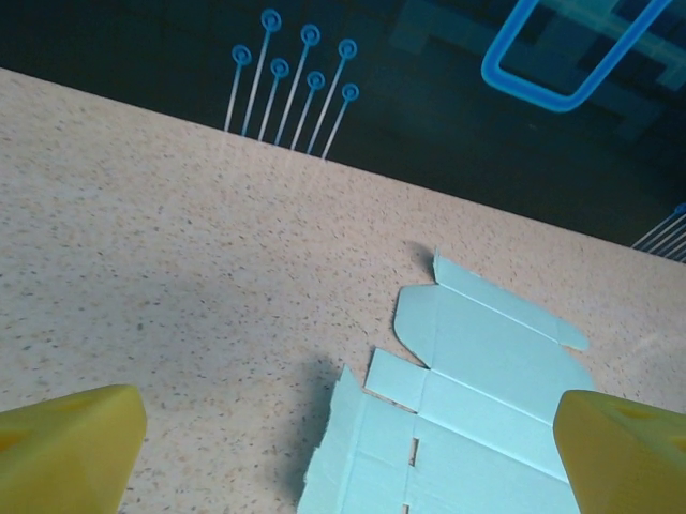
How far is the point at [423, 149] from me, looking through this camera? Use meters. 0.481 m.
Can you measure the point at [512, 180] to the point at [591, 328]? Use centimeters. 19.7 cm.
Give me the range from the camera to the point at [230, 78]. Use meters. 0.407 m.
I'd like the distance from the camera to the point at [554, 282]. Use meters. 0.500 m.
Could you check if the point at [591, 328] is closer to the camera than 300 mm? No.
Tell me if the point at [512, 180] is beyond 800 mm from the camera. No.
